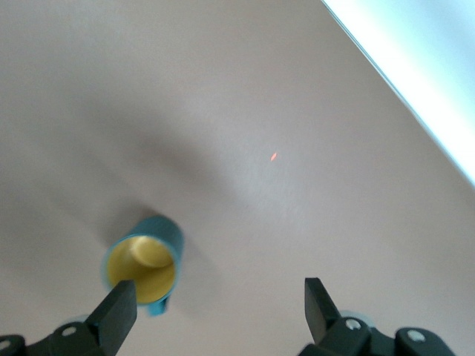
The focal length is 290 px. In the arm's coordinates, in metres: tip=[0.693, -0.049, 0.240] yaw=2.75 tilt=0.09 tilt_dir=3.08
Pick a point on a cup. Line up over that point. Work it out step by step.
Cup: at (145, 256)
Where the gripper would land: (215, 208)
Error right in the image: about -0.097 m
Error up in the image: about -0.065 m
Image right, in the arm's axes = (cos(yaw), sin(yaw)) = (cos(2.75), sin(2.75)) = (-0.924, 0.382)
Image up, in the arm's axes = (-sin(yaw), cos(yaw)) = (-0.382, -0.924)
Move = error right * image right + error up * image up = -0.097 * (-0.924, 0.382) + (-0.065) * (-0.382, -0.924) = (0.114, 0.023) m
New position = tip + move = (0.693, -0.049) + (0.114, 0.023) = (0.807, -0.026) m
Distance to move = sqrt(0.114^2 + 0.023^2) = 0.116 m
Lined up before the move (within 0.02 m)? 0.116 >= 0.02, so no
